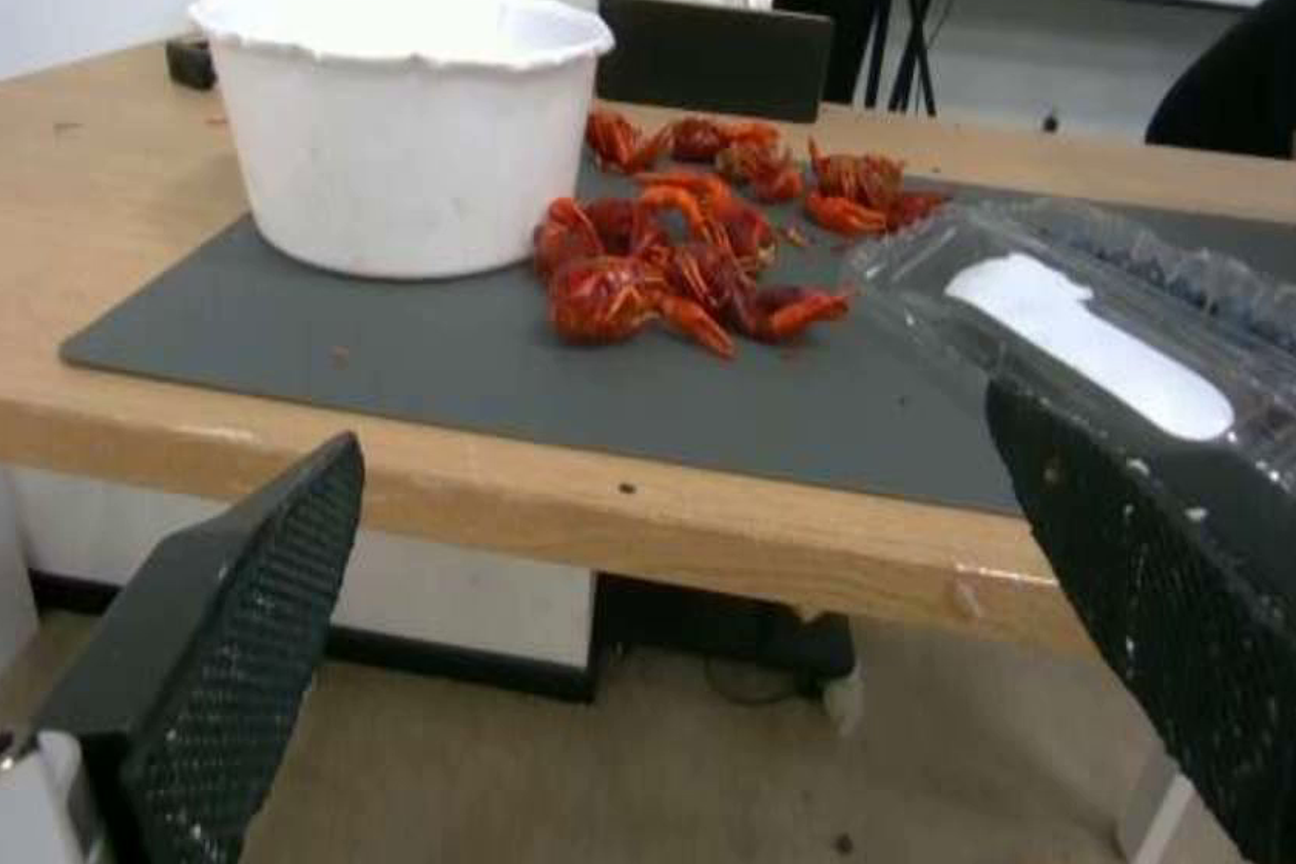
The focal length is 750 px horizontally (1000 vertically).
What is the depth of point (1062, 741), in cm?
122.0
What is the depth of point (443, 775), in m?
1.102
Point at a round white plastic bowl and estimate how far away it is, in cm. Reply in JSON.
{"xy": [405, 116], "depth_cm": 36.6}
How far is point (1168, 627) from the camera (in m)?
0.080
